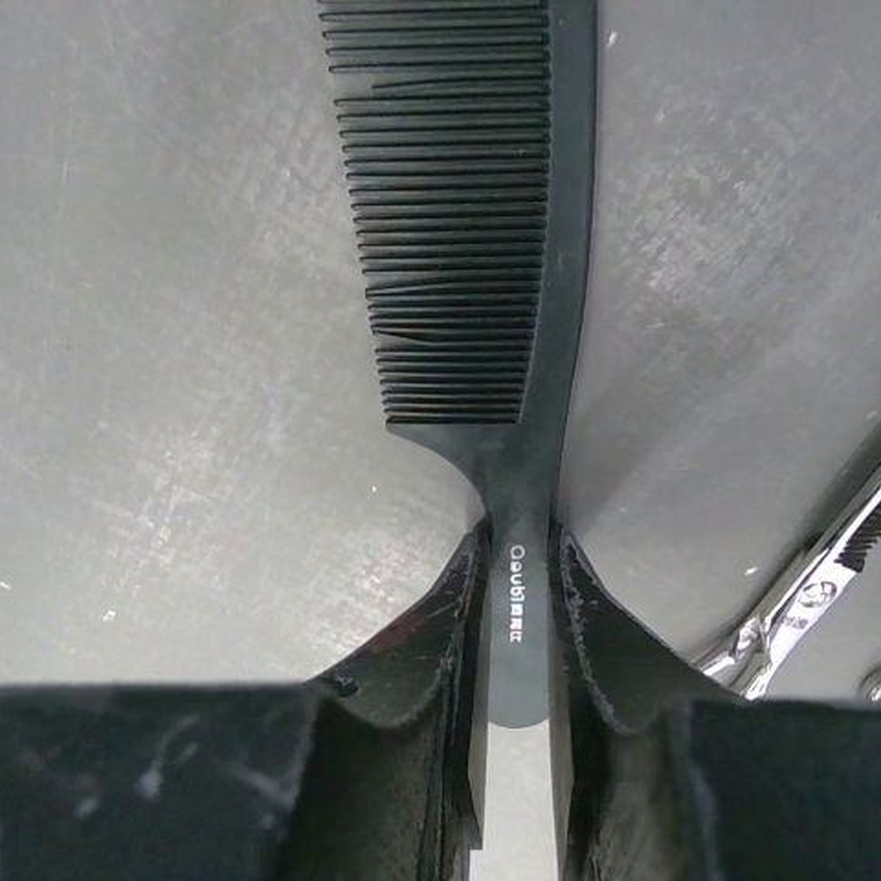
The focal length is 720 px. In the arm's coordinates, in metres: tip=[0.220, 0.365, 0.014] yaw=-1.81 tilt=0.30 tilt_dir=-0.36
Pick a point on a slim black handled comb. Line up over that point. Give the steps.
Slim black handled comb: at (465, 105)
Spot straight below the gripper: (523, 544)
Offset right in the image ~ -0.008 m
Offset up in the image ~ 0.083 m
Image right, in the arm's axes = (cos(yaw), sin(yaw)) = (cos(-1.81), sin(-1.81)) = (-0.237, -0.972)
Image up, in the arm's axes = (-sin(yaw), cos(yaw)) = (0.972, -0.237)
Move = offset right * image right + offset up * image up = -0.008 * (-0.237, -0.972) + 0.083 * (0.972, -0.237) = (0.083, -0.012) m
Target = tip + move = (0.220, 0.365) + (0.083, -0.012) = (0.303, 0.353) m
Length of the move = sqrt(0.083**2 + (-0.012)**2) = 0.084 m
Lined up before moving (within 0.02 m)? 0.084 >= 0.02, so no
